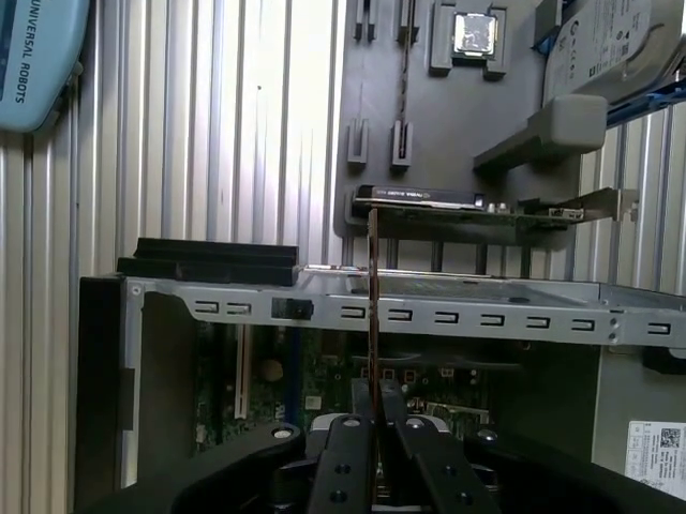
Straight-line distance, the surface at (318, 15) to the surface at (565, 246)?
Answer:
29.3 centimetres
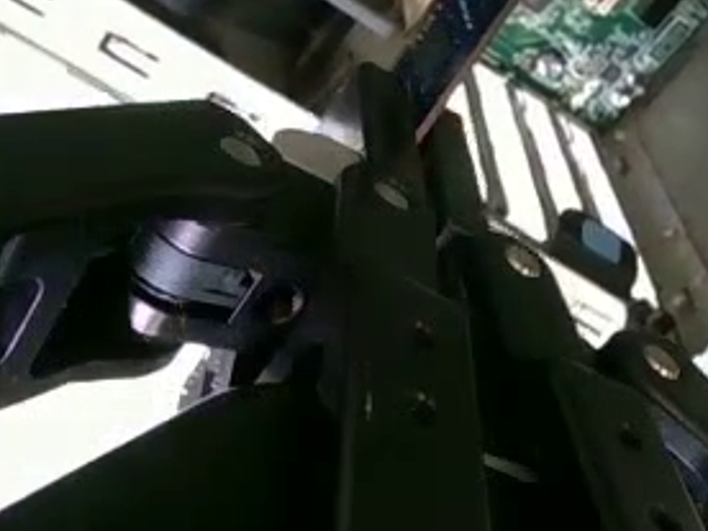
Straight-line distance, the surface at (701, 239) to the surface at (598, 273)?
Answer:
8.1 centimetres
